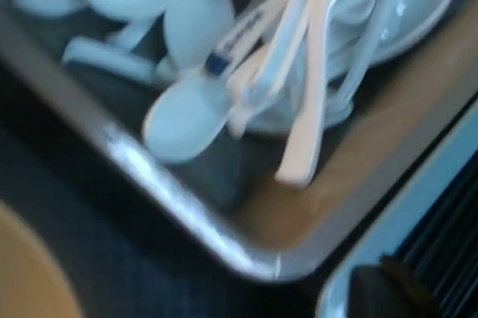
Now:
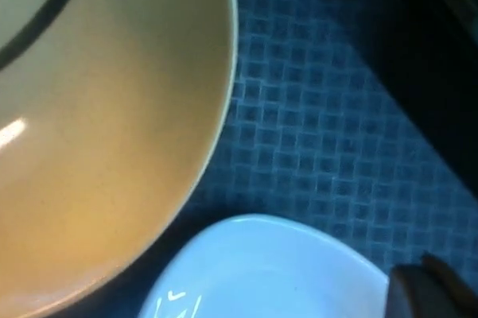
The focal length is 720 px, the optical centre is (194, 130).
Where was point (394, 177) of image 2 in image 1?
out of view
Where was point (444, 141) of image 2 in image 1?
out of view
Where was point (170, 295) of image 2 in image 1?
out of view
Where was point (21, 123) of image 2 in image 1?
out of view
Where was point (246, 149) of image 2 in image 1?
out of view
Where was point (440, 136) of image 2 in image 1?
out of view
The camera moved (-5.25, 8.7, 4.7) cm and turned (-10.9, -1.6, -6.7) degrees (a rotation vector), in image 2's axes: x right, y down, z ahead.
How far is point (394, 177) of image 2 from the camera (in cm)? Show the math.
In image 1: out of view, so can't triangulate
Depth ≈ 37.1 cm
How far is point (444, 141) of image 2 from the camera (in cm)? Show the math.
In image 1: out of view, so can't triangulate
Depth ≈ 37.3 cm
